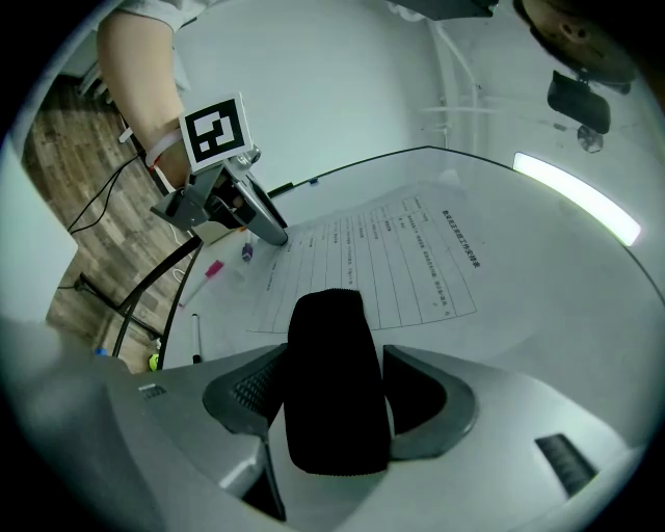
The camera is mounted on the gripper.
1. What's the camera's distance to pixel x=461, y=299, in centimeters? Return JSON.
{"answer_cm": 10.8}
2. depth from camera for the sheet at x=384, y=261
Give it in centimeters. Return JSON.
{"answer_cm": 15.8}
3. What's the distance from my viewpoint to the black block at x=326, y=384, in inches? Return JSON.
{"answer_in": 3.2}
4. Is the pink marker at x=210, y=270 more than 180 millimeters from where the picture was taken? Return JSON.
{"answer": true}
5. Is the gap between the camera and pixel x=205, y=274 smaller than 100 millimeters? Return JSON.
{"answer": false}
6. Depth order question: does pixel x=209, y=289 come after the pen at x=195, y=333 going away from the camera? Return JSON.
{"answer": true}
